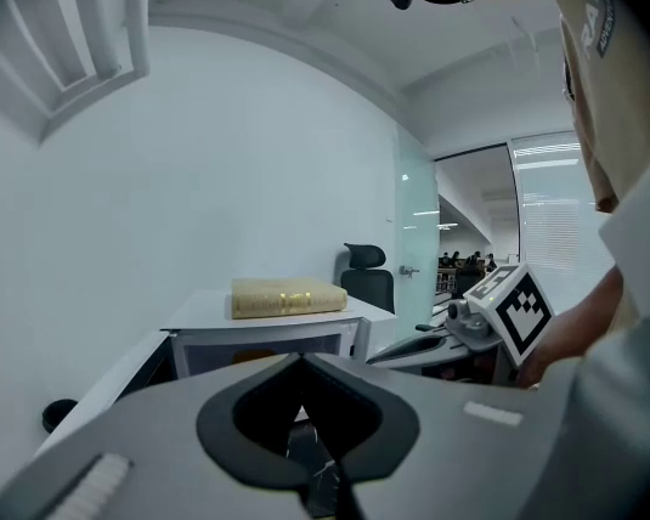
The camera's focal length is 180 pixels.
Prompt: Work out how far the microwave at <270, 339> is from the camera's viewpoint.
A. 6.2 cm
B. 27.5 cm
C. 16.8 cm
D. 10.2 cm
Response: B

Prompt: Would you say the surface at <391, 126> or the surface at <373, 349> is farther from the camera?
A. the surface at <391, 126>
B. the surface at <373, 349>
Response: A

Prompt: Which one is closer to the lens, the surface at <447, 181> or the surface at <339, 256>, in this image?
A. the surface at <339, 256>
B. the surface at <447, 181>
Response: A

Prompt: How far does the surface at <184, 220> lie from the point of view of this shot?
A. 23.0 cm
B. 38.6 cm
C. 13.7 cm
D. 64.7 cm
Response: D

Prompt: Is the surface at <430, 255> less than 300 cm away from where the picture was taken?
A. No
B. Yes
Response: B

